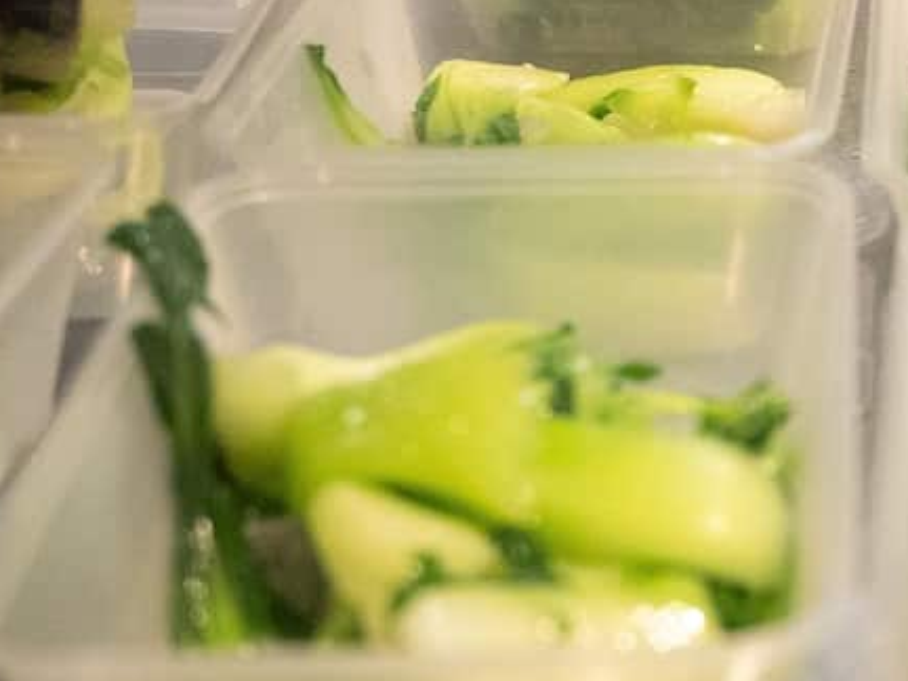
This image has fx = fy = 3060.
1. How far from the camera would you say the cooked bok choy at (452, 490) is? Reply in plain English.
Somewhere near 504 mm.
2. What's the distance from my viewpoint to the spot at pixel (120, 446)? Reply in plain English.
510 mm or so.
3. Looking at this photo, what's the depth of the spot at pixel (150, 394)? Reply in plain English.
It's about 522 mm away.
4. What's the spatial distance between the spot at pixel (640, 612) and the cooked bok choy at (452, 490)? Reply in plain English.
They're about 39 mm apart.
5. Along the viewing direction, how far away is the spot at pixel (640, 612)? Reply in plain English.
485 mm, roughly.
6. From the camera, how far is the spot at pixel (431, 478)? Reply in plain English.
Maybe 505 mm.
7. Measure the spot at pixel (120, 446) to the spot at pixel (431, 478), straight line. Reply in plain English.
They're about 53 mm apart.
